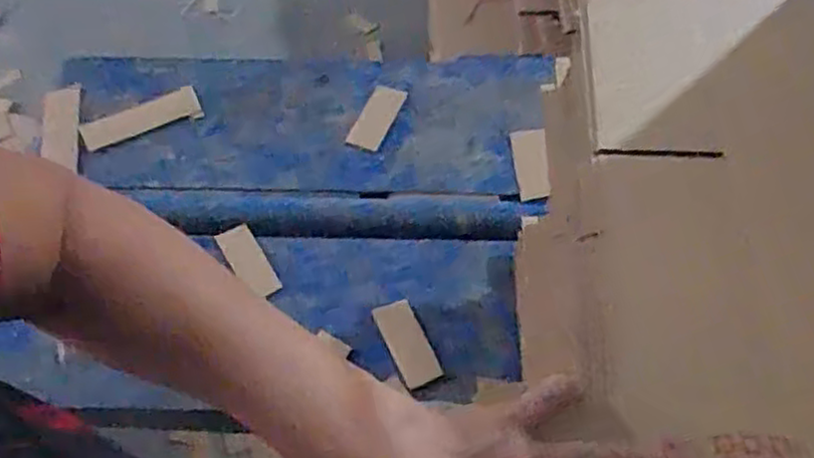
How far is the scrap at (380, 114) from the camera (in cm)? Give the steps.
Edge pixels: (393, 88), (359, 148)
True size ≈ 7.4 cm
Size in the image = √((393 − 359)² + (148 − 88)²) = 69 px
Focal length ≈ 730 px
Distance = focal length × true size ÷ size in the image = 730 × 7.4 ÷ 69 = 78.3 cm
